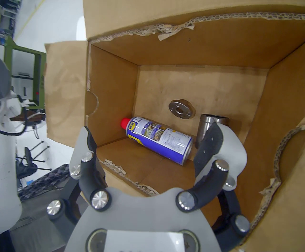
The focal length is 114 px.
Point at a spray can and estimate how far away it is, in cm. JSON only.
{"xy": [159, 140], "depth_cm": 25.0}
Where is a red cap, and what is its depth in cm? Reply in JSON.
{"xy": [124, 122], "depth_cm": 32.9}
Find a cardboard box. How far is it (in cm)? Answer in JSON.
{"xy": [214, 47], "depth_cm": 14.6}
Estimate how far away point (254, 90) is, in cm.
19.8
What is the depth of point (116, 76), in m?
0.28
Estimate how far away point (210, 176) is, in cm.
6.5
